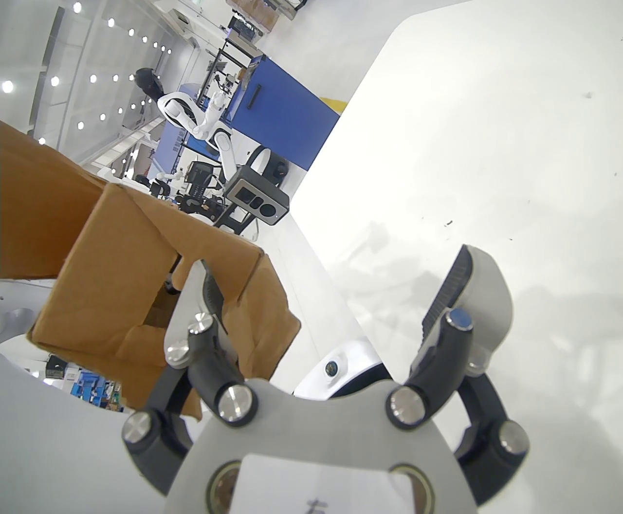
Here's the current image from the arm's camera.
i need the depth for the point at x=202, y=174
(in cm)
344.9 cm.
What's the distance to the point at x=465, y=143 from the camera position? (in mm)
346 mm.
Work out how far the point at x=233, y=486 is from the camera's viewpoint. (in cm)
4.6 cm.
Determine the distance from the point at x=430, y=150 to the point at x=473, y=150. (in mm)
71 mm.
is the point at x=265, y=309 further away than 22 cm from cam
Nope.
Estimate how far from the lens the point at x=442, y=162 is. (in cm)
36.5 cm.
